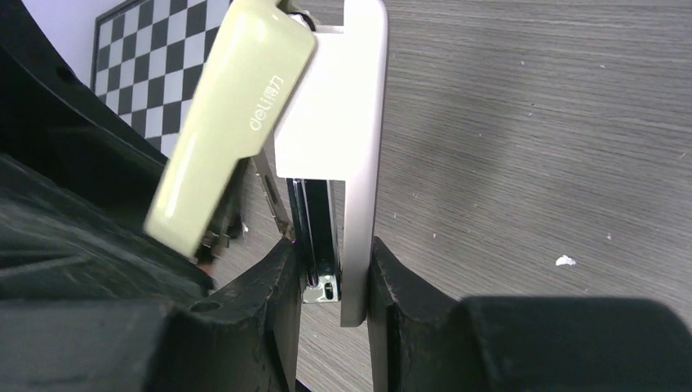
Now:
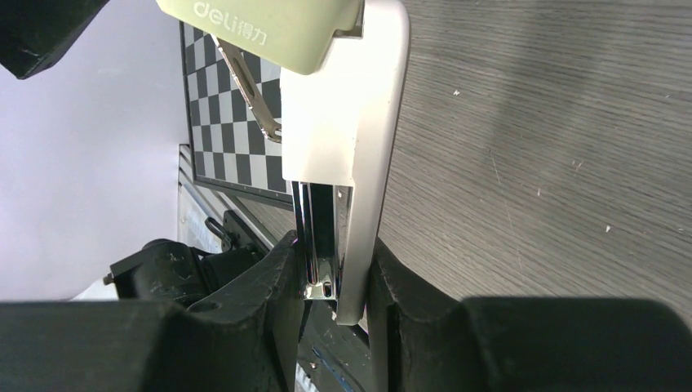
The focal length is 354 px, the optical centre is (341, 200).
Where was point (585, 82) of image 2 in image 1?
[415, 144]
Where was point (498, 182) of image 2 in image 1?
hidden
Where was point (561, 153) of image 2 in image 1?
[405, 188]
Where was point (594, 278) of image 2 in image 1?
[427, 270]
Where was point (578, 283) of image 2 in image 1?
[418, 275]
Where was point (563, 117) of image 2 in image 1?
[404, 165]
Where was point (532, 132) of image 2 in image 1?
[387, 175]
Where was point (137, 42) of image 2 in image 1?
hidden
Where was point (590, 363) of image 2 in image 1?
on the gripper
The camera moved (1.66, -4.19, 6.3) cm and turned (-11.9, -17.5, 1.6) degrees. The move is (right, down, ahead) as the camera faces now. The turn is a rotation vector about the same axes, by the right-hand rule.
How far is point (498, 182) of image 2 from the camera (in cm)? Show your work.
Match in image 1: hidden, so can't triangulate
Estimated depth ~ 20.2 cm
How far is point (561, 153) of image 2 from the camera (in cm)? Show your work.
Match in image 1: (405, 188)
Lens distortion: small
Without the rotation = (405, 188) rotated by (11.9, 17.5, -1.6) degrees = (530, 103)
Shift in y = 103 - 153 = -50 px
Pixels from centre = 103 - 200 = -97 px
Depth = (focal length * move down - pixels from centre * move ahead) / shift = (354 * (-4.19) - (-97) * 6.3) / (-50) = (-1483.26 - (-611.1)) / (-50) = -872.16 / (-50) = 17.4 cm
